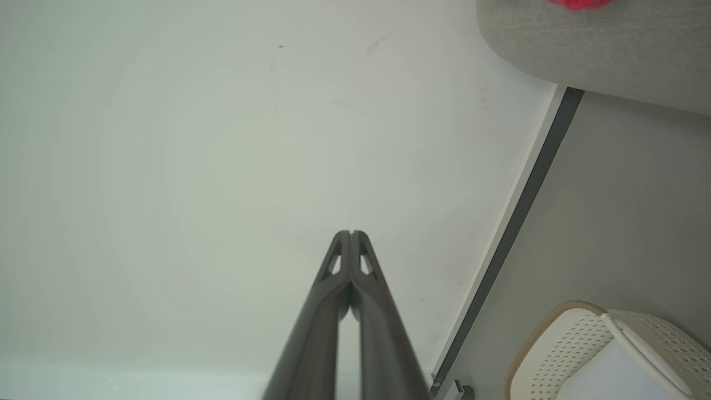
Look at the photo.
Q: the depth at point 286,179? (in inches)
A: 23.2
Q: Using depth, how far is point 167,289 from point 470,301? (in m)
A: 0.870
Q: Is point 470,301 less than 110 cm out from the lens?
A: yes
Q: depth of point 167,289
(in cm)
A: 72.9
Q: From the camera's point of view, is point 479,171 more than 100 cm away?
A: no
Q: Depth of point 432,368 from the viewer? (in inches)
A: 39.7
